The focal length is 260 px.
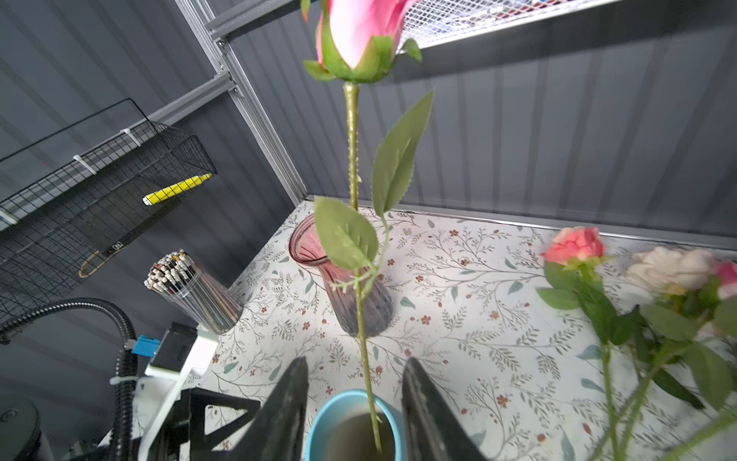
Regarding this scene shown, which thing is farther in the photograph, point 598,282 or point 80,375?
point 80,375

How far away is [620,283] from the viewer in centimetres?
38.8

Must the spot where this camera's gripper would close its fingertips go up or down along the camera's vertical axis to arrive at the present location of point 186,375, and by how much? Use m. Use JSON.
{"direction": "down", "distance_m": 0.071}

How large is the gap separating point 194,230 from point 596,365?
806mm

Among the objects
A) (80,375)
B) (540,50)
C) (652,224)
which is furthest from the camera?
(80,375)

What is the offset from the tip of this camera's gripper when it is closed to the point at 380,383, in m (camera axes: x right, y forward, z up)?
(0.036, 0.310, -0.179)

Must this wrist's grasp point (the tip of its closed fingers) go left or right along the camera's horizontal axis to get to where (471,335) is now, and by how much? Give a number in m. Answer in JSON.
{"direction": "right", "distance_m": 0.181}

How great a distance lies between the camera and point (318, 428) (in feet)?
0.67

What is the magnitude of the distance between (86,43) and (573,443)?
0.94 m

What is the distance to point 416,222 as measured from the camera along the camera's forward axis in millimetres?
613

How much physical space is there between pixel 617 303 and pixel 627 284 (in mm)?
37

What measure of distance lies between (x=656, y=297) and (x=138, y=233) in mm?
805

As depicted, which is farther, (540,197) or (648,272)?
(540,197)

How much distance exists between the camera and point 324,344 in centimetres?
48.3

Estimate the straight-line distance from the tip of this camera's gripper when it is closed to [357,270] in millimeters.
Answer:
65

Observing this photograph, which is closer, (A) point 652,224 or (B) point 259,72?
(A) point 652,224

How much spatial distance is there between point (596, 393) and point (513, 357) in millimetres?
89

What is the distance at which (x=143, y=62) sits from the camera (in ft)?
1.77

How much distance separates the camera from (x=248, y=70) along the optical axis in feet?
2.16

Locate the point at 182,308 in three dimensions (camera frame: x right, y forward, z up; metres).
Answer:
(-0.355, 0.528, -0.158)

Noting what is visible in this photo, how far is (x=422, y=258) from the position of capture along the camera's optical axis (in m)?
0.54

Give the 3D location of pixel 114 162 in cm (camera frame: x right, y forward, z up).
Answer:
(-48.0, 51.0, 11.7)

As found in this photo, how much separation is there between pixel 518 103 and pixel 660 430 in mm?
416

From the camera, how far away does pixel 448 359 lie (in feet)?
1.30

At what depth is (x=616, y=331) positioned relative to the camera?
0.34m

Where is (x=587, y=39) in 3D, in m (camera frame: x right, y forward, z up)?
(0.292, 0.326, 0.220)

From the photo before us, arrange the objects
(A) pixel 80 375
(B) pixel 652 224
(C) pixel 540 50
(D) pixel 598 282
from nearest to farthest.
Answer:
1. (C) pixel 540 50
2. (D) pixel 598 282
3. (B) pixel 652 224
4. (A) pixel 80 375
